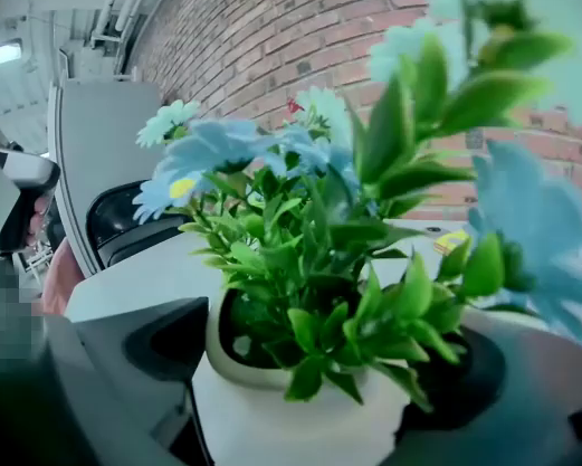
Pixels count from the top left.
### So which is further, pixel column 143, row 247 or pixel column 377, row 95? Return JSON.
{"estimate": "pixel column 143, row 247"}

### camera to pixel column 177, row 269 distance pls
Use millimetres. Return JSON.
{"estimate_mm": 307}

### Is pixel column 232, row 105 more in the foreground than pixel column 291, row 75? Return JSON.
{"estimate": false}

